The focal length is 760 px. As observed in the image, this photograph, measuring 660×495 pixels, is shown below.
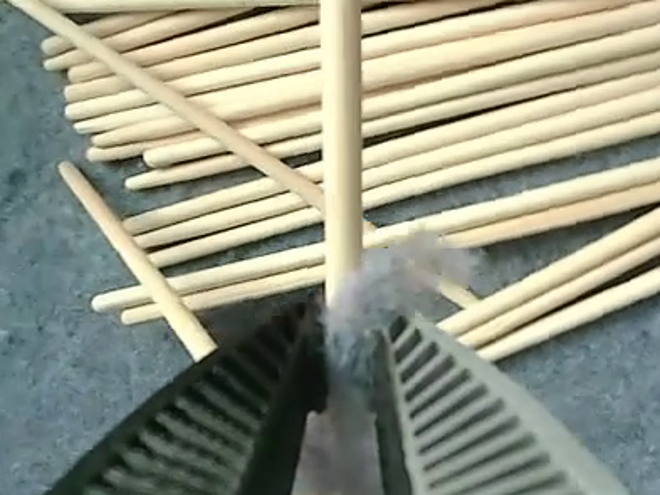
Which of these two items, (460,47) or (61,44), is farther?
(61,44)

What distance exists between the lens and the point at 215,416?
103mm

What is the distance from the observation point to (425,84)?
0.670ft

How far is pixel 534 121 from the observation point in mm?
201

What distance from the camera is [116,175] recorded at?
252 mm

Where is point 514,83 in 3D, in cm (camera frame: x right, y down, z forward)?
(4.9, -4.4, 19.7)

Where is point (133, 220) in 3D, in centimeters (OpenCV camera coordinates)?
(-6.4, -0.9, 25.0)

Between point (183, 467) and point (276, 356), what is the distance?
0.091 ft

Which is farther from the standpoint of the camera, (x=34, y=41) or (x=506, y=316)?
(x=34, y=41)

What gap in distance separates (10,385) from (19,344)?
1.8cm

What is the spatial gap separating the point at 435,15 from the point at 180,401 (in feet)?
0.454

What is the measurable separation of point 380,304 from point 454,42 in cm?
10.1

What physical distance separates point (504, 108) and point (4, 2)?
165mm

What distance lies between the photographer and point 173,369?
0.872 feet

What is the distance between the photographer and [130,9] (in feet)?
0.747

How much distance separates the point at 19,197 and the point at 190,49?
3.45 inches

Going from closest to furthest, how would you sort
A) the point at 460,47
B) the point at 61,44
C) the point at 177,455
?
the point at 177,455 → the point at 460,47 → the point at 61,44

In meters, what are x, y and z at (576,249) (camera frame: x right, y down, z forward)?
(0.069, 0.000, 0.210)

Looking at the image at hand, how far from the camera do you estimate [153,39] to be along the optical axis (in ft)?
0.756

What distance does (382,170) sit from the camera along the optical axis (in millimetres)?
218

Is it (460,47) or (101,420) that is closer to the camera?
(460,47)

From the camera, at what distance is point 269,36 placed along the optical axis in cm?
22.3

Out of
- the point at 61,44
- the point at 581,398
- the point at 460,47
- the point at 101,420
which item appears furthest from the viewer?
the point at 101,420
